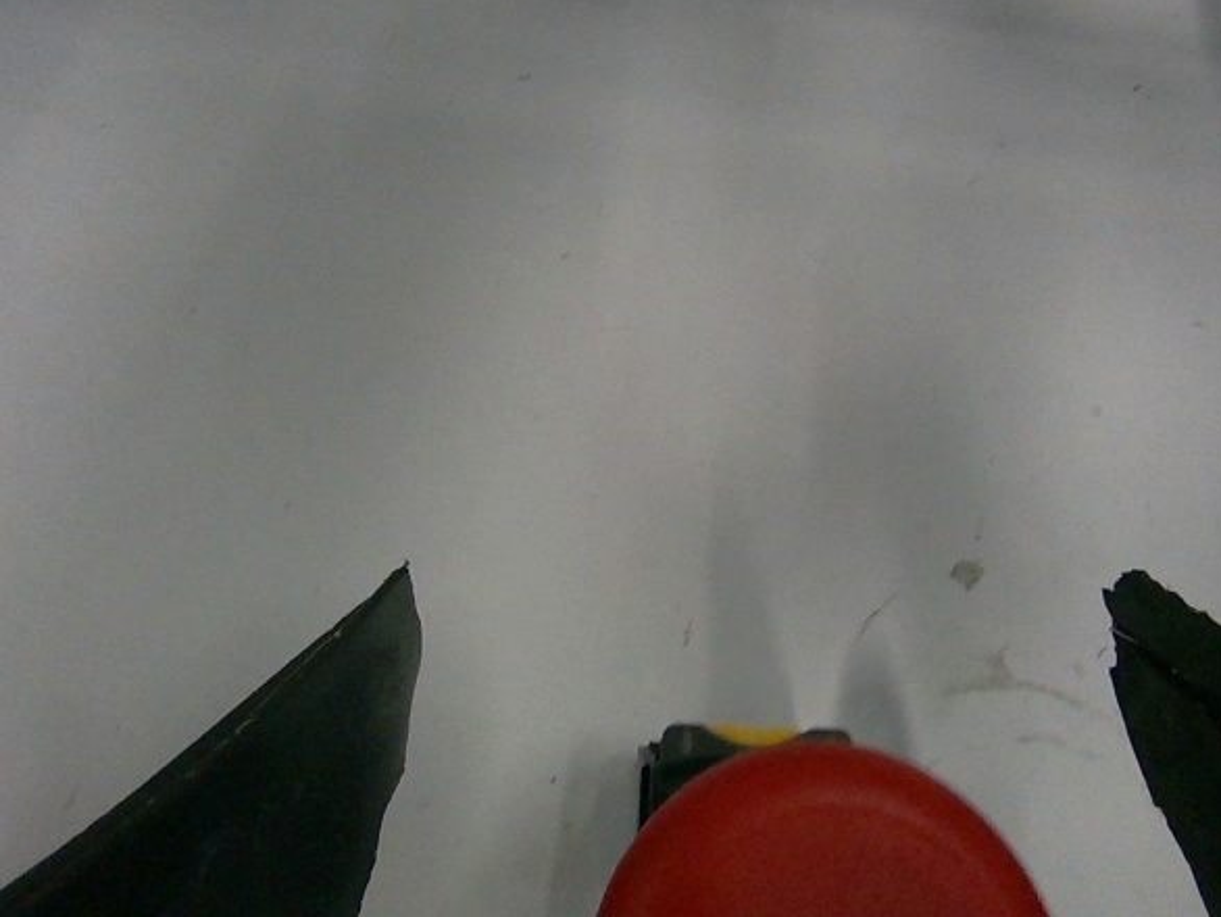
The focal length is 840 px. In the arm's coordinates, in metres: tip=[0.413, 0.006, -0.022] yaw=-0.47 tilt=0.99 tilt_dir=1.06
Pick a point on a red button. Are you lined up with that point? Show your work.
Red button: at (826, 838)
Where the gripper would land if lowered straight down: (725, 684)
Offset right in the picture ≈ 0.002 m
Offset up in the picture ≈ -0.024 m
Picture right, in the arm's axes = (cos(yaw), sin(yaw)) = (cos(-0.47), sin(-0.47)) = (0.892, -0.453)
Picture up, in the arm's axes = (-sin(yaw), cos(yaw)) = (0.453, 0.892)
Move = offset right × picture right + offset up × picture up = 0.002 × (0.892, -0.453) + (-0.024) × (0.453, 0.892) = (-0.009, -0.022) m
Target = tip + move = (0.413, 0.006) + (-0.009, -0.022) = (0.404, -0.016) m
Distance to move = √((-0.009)² + (-0.022)²) = 0.024 m
Lined up (within 0.02 m)? 0.024 ≥ 0.02, so no
